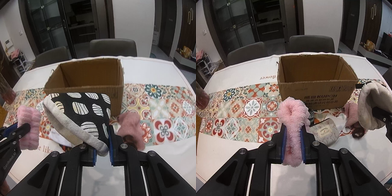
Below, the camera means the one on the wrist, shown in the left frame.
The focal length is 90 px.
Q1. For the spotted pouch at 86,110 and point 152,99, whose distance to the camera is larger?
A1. Point 152,99 sits farther back.

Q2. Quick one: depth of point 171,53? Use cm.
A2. Point 171,53 sits about 186.8 centimeters away.

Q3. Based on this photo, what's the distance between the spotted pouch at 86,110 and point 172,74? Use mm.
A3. The distance is about 634 millimeters.

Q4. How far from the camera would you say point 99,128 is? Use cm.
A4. Depth: 9.2 centimeters.

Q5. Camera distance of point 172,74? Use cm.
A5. The depth is 45.2 centimeters.

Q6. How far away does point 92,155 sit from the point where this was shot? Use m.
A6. It's about 0.068 meters away.

